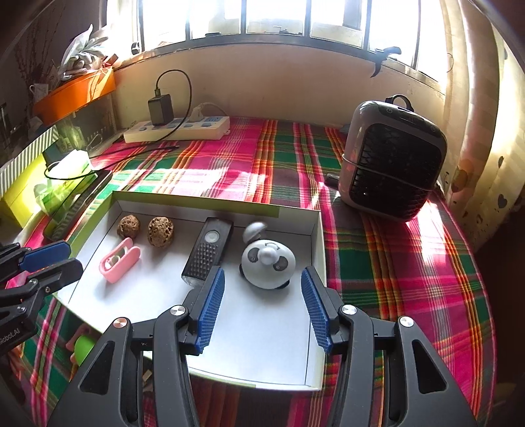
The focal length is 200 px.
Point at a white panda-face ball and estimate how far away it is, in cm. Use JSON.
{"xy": [266, 263], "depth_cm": 15.8}
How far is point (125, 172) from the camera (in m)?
0.288
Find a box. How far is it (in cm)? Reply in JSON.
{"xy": [263, 344], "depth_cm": 13.0}
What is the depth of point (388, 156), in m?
0.166
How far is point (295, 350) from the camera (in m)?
0.126
